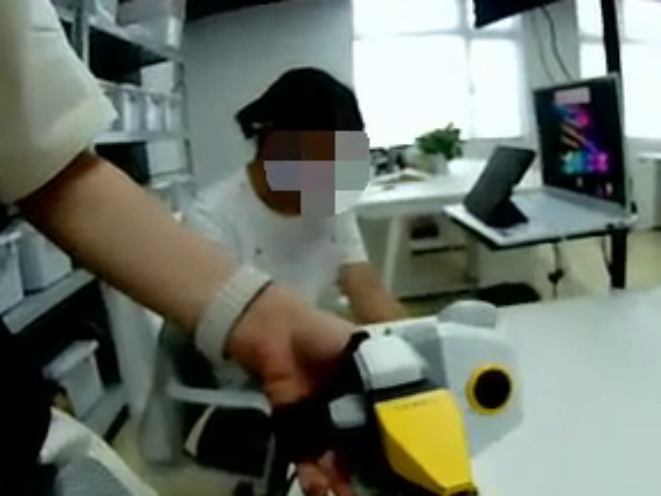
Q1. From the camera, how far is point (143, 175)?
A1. About 3035 mm.

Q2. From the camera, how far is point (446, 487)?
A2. About 117 mm.

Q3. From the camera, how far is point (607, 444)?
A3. About 343 mm.

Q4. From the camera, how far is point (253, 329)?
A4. About 310 mm.

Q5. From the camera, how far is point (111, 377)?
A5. About 2022 mm.

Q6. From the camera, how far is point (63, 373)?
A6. About 1612 mm.

